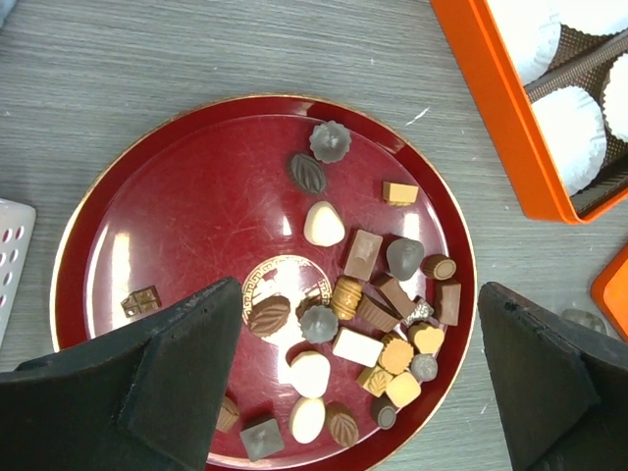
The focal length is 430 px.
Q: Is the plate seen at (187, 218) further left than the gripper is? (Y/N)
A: Y
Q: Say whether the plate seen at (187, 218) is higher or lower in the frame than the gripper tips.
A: The plate seen at (187, 218) is higher in the frame.
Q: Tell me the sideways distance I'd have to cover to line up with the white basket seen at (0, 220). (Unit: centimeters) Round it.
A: For the white basket seen at (0, 220): 20 centimeters to the left.
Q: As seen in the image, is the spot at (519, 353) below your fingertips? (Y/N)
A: Y.
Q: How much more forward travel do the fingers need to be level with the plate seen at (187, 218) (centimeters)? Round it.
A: It's 12 centimeters.
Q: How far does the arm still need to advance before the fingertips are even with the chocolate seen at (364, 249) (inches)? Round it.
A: Close to 5 inches.
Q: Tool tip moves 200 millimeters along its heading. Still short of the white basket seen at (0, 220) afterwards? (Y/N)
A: N
